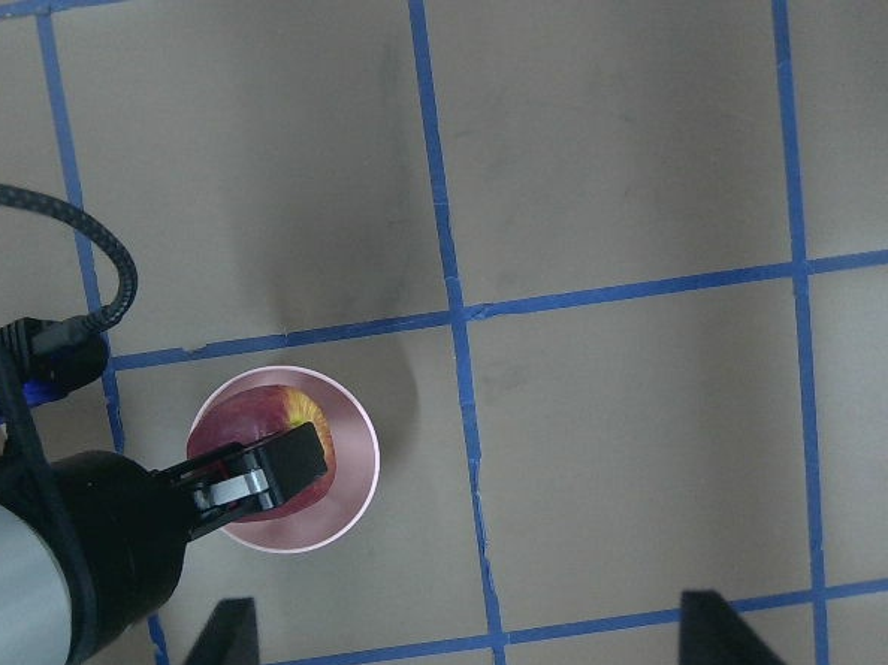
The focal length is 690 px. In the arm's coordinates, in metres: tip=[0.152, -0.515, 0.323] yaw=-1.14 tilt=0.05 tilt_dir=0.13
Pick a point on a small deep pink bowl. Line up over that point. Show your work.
Small deep pink bowl: pixel (314, 526)
Going straight down, the gripper lands at: (428, 416)
Error right in the image ≈ -0.074 m
Error up in the image ≈ -0.064 m
Image right, in the arm's axes = (cos(yaw), sin(yaw)) = (cos(-1.14), sin(-1.14)) = (0.418, -0.909)
Image up, in the arm's axes = (-sin(yaw), cos(yaw)) = (0.909, 0.418)
Move = error right × image right + error up × image up = -0.074 × (0.418, -0.909) + (-0.064) × (0.909, 0.418) = (-0.089, 0.041) m
Target = tip + move = (0.152, -0.515) + (-0.089, 0.041) = (0.063, -0.474) m
Distance to move = √((-0.089)² + 0.041²) = 0.098 m
Already lined up (within 0.02 m)? 0.098 ≥ 0.02, so no
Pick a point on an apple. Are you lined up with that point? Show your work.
Apple: pixel (262, 411)
Going straight down, the gripper lands at: (428, 416)
Error right in the image ≈ -0.099 m
Error up in the image ≈ 0.015 m
Image right, in the arm's axes = (cos(yaw), sin(yaw)) = (cos(-1.14), sin(-1.14)) = (0.418, -0.909)
Image up, in the arm's axes = (-sin(yaw), cos(yaw)) = (0.909, 0.418)
Move = error right × image right + error up × image up = -0.099 × (0.418, -0.909) + 0.015 × (0.909, 0.418) = (-0.028, 0.096) m
Target = tip + move = (0.152, -0.515) + (-0.028, 0.096) = (0.124, -0.419) m
Distance to move = √((-0.028)² + 0.096²) = 0.100 m
Lined up (within 0.02 m)? 0.100 ≥ 0.02, so no
